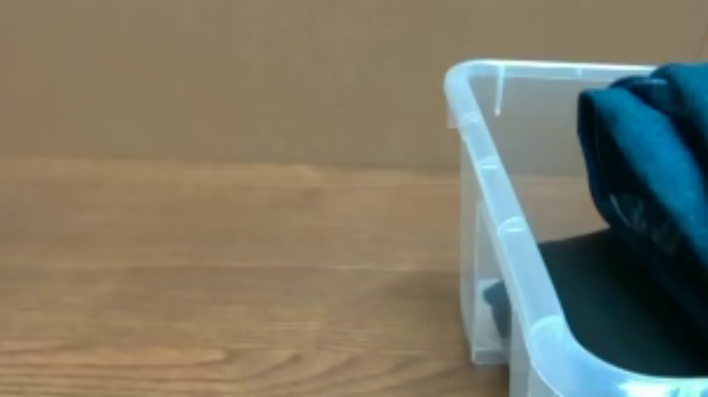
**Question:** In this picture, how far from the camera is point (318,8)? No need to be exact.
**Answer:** 58 centimeters

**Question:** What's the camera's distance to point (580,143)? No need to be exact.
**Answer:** 38 centimeters

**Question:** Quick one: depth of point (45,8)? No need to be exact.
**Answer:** 59 centimeters

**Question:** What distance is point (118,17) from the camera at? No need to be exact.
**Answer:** 59 centimeters

